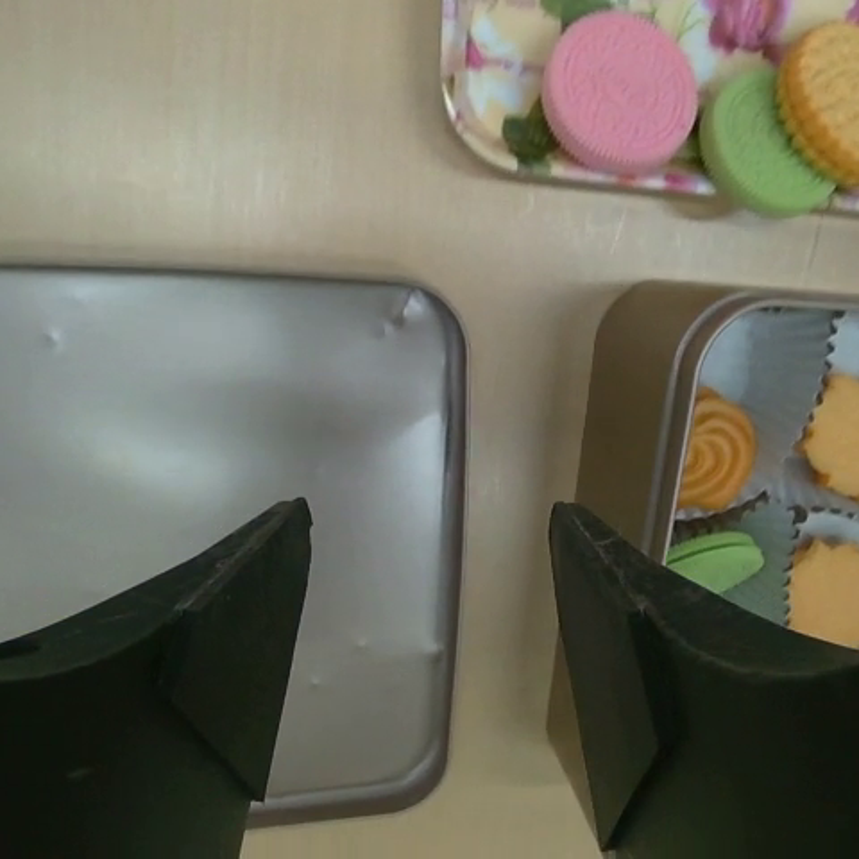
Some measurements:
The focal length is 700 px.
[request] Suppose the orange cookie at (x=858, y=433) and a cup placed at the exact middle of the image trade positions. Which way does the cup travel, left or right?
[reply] Right.
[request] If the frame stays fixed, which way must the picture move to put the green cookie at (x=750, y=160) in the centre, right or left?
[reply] Left.
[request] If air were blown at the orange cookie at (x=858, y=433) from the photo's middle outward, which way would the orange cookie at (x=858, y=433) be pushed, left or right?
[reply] Right.
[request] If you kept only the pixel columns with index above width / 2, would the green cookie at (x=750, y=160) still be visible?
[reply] Yes.
